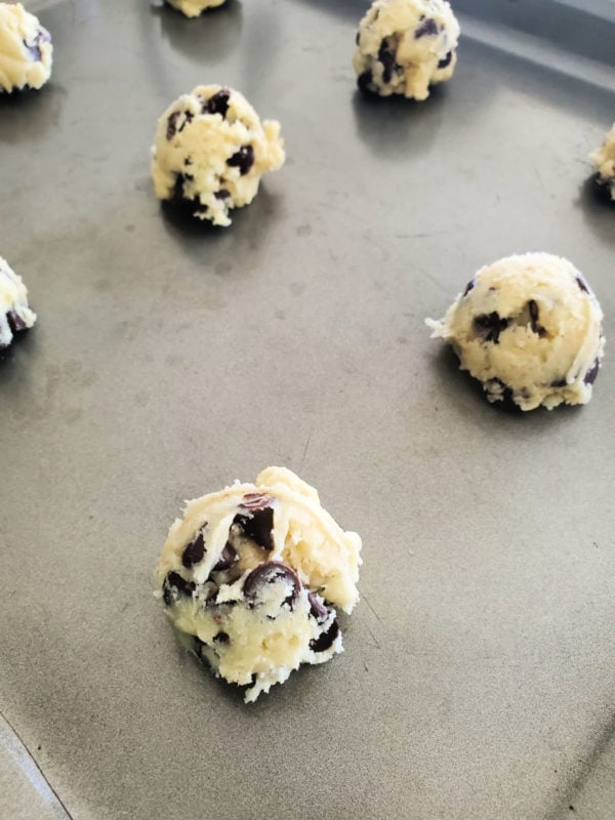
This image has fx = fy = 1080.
Relative to the camera, the raw cookie dough at (258, 580) sits at a depth of 0.194m.
The distance from the camera to the chocolate chip at (269, 578) is 0.194m.
The Euclidean distance from the surface at (189, 376) to the raw cookie dough at (258, 580) measures 0.073m.
